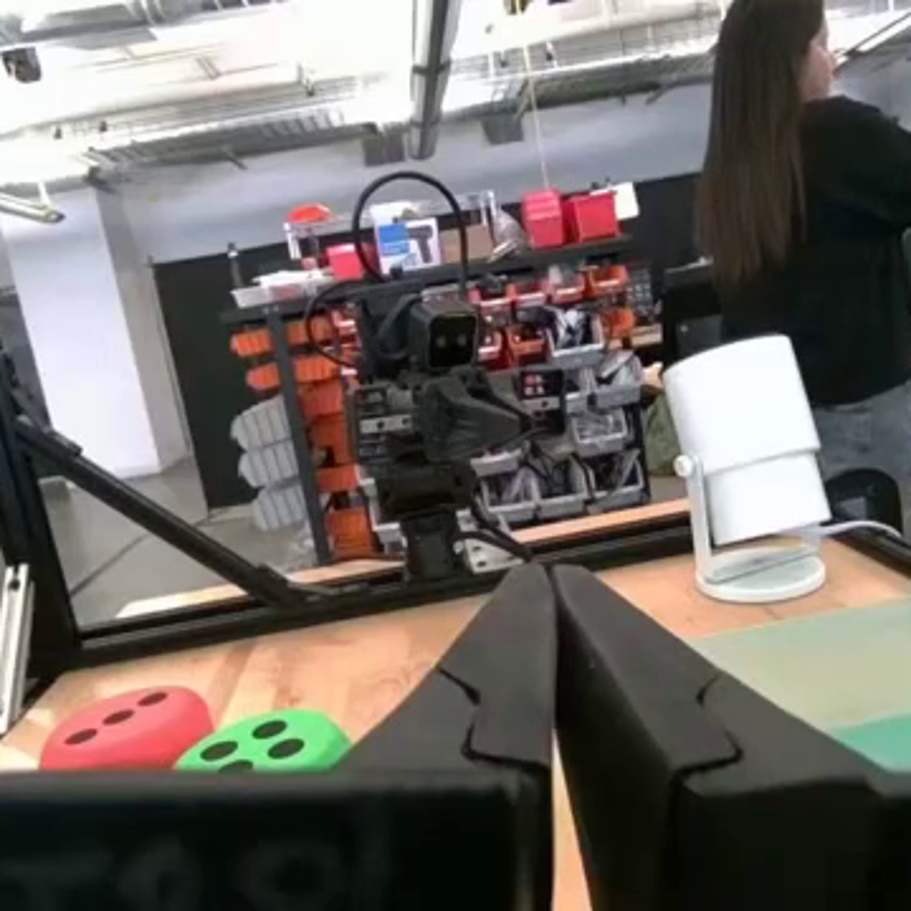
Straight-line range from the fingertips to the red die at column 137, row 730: 0.384 meters.
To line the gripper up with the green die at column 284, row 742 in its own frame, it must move 0.202 meters down.
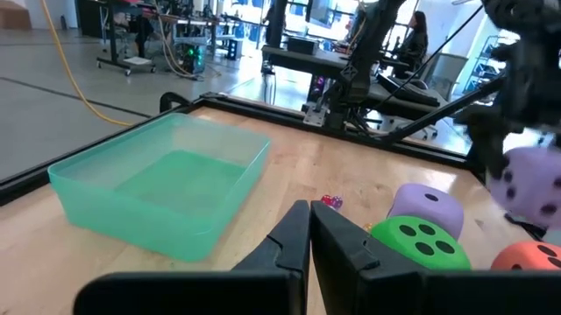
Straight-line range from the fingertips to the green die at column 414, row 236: 0.214 meters.
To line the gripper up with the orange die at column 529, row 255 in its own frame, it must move 0.137 meters down.
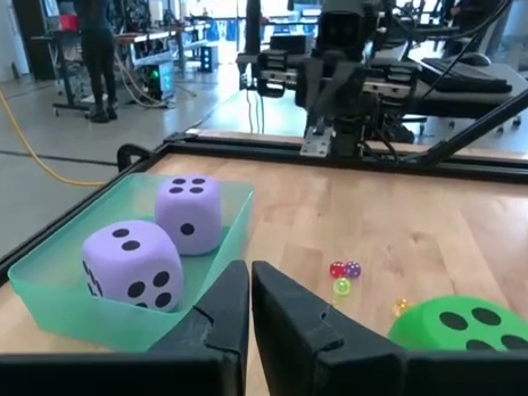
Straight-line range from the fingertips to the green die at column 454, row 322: 0.218 meters.
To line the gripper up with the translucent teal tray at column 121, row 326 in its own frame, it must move 0.145 meters down.
